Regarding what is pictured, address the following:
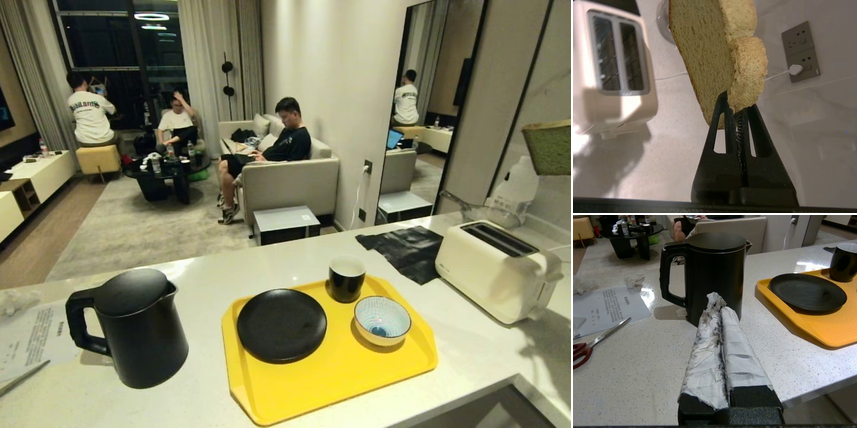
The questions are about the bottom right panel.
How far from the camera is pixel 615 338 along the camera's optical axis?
1.374ft

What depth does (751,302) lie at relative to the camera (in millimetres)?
550

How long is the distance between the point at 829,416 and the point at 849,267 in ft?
3.03

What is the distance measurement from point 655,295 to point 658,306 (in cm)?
5.7

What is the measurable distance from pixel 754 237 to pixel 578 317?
2.14 m

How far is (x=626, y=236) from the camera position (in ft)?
7.96

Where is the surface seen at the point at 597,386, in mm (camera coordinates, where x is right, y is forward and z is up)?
(-211, 325, -116)

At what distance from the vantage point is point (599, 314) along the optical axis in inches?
18.94

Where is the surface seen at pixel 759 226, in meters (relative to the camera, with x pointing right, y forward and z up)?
(0.471, 2.154, 1.034)

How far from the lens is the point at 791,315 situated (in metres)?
0.46

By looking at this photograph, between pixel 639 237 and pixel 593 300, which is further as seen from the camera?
pixel 639 237

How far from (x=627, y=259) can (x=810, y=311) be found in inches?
111.03

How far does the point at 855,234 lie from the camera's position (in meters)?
3.75

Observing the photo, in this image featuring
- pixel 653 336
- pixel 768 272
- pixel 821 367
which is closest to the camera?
pixel 821 367

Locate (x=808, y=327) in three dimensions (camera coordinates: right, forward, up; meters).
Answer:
(0.201, 0.434, -0.014)

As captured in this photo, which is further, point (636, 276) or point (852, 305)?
point (636, 276)

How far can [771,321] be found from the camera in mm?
488

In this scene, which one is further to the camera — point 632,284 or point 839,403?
point 839,403

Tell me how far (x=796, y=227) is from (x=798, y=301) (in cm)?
160.1

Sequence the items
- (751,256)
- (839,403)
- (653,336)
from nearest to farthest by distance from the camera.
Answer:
(653,336) < (751,256) < (839,403)

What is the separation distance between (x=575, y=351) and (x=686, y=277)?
0.898 feet

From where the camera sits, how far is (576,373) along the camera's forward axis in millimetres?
343

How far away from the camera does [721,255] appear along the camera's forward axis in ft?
1.15
